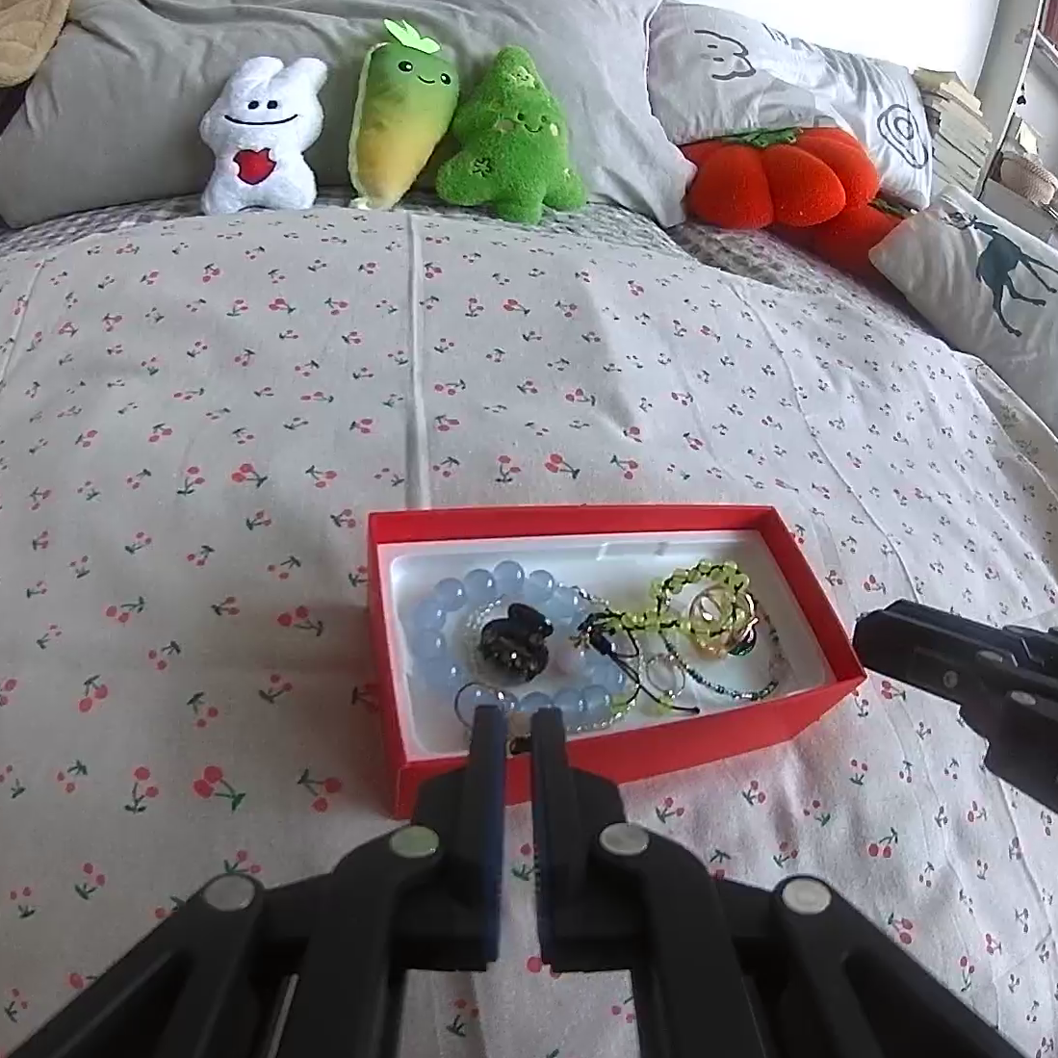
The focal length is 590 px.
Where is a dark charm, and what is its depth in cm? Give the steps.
Location: (510, 638)
Edge pixels: (491, 620), (547, 662)
Size in the image = √((547 - 491)² + (662 - 620)²) = 70 px
Physical size ≈ 2.3 cm
Depth = focal length · physical size / size in the image = 590 · 2.3 / 70 = 19.4 cm
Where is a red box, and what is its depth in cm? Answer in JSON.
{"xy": [703, 738], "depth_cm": 19.5}
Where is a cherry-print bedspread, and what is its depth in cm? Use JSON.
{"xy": [71, 673], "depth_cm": 18.4}
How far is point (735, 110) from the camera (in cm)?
64.1
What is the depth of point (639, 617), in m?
0.210
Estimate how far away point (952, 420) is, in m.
0.459
